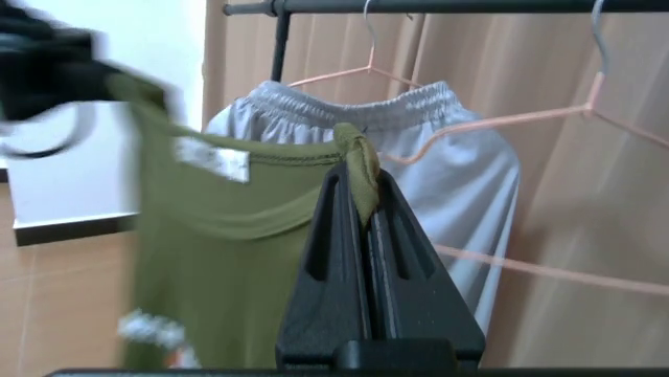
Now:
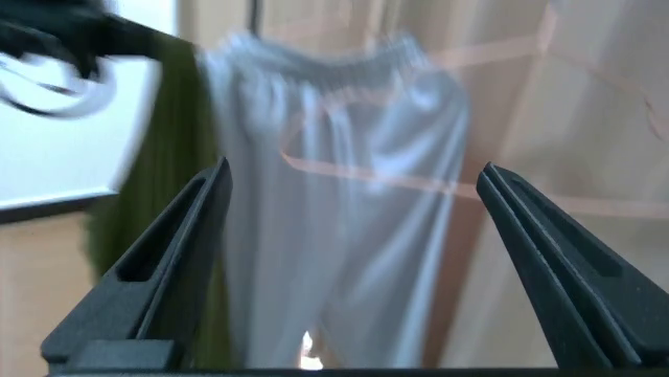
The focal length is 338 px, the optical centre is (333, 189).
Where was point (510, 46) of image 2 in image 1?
[542, 100]
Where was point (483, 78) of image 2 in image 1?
[512, 130]
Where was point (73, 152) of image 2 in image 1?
[103, 176]
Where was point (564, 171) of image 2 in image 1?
[603, 234]
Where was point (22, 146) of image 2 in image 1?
[57, 168]
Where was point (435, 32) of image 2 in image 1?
[461, 82]
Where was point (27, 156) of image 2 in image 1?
[60, 178]
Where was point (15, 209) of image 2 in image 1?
[44, 229]
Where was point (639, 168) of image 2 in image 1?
out of view
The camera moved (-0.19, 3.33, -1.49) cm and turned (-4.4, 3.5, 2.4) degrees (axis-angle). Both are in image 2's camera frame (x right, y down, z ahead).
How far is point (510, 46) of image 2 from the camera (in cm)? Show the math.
Match in image 1: (542, 100)
Lens distortion: small
Corrected for the turn = (542, 100) rotated by (4.4, -3.5, -2.4) degrees = (515, 67)
Parallax in y = 67 - 46 = 21 px
Pixels from centre = 67 - 189 = -122 px
Depth = (focal length × move down - pixels from centre × move ahead) / parallax = (338 × 3.33 - (-122) × (-1.49)) / 21 = (1125.54 - 181.78) / 21 = 943.76 / 21 = 44.9 cm
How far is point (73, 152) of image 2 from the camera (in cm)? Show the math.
Match in image 1: (103, 176)
Lens distortion: small
Corrected for the turn = (103, 176) rotated by (4.4, -3.5, -2.4) degrees = (69, 159)
Parallax in y = 159 - 152 = 7 px, too small to triangulate
Depth ≈ 147.4 cm
